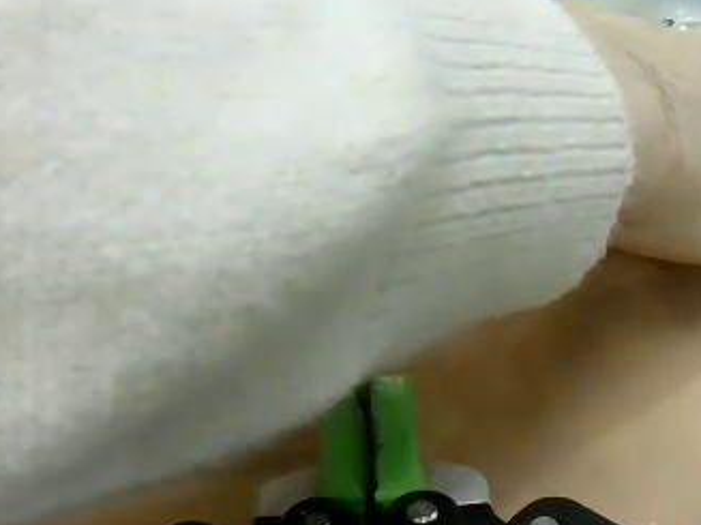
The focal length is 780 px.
The z-distance from the camera to point (644, 515) is 152 millimeters.
The 3D distance between point (603, 326) and point (603, 376) comes to 16 millimeters.
The estimated depth of point (672, 472) from the camera is 159 millimeters.
Point (644, 515) lies at a distance from point (513, 322) of about 62 millimeters.
